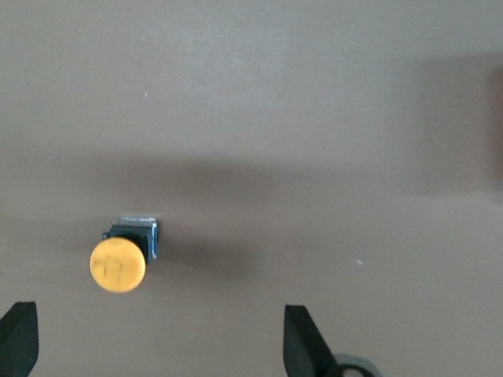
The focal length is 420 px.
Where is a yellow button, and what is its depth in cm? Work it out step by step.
Pixel: (118, 264)
Edges: (90, 265), (145, 265)
Apparent size = 145 - 90 = 55 px
Physical size ≈ 3.9 cm
Depth = focal length × physical size / apparent size = 420 × 3.9 / 55 = 29.8 cm
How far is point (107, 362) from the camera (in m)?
0.385
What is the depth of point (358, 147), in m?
0.345
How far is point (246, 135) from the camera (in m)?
0.350
